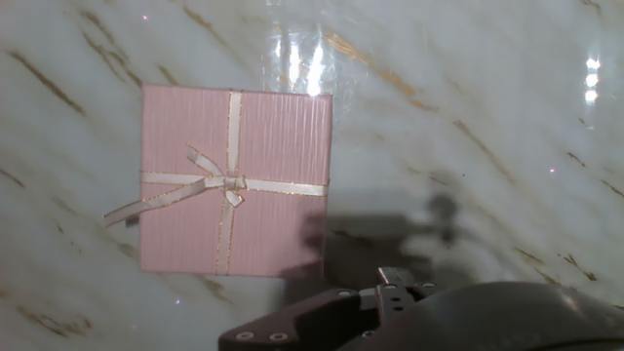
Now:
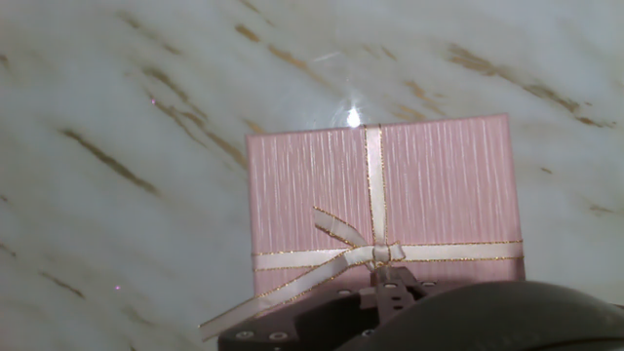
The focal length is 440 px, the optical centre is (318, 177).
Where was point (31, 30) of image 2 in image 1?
out of view
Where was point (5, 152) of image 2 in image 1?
out of view
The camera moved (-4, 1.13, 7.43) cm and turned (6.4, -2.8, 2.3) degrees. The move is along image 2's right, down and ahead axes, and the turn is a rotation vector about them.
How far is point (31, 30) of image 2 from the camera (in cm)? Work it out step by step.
In image 1: out of view, so can't triangulate
Depth by eye ≈ 34.0 cm
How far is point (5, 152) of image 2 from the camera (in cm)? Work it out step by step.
In image 1: out of view, so can't triangulate
Depth by eye ≈ 33.4 cm
